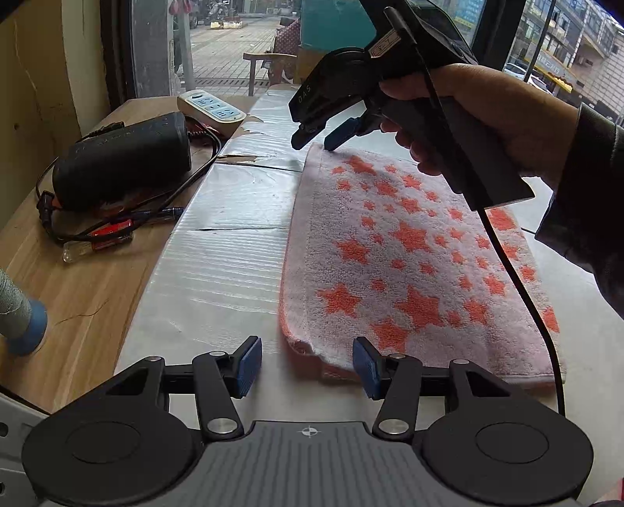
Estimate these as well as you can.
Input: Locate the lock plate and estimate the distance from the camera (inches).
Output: not visible
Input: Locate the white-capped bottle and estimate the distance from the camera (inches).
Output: can't see any white-capped bottle
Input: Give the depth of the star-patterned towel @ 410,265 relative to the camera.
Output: 8.6in
